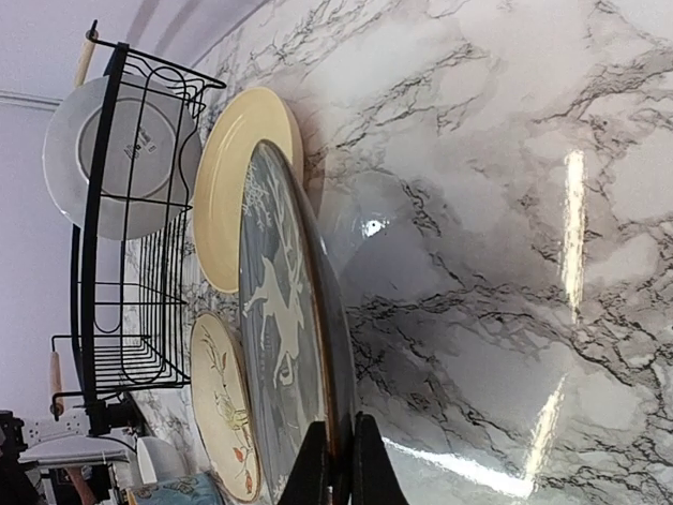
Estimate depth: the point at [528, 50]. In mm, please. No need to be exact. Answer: 163
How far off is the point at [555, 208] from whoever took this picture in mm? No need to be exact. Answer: 156
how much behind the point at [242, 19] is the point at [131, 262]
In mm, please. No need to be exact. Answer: 362
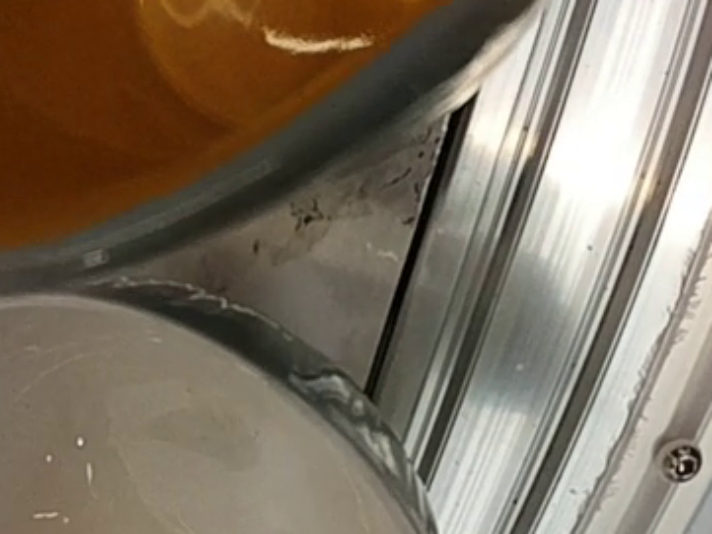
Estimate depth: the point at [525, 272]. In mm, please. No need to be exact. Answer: 141
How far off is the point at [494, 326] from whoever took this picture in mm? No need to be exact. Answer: 145
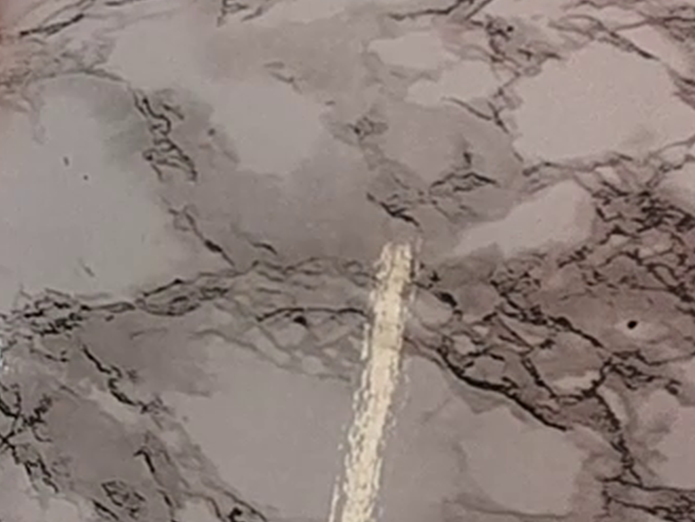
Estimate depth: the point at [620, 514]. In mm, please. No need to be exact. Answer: 165
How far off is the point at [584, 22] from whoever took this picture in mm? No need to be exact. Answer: 214
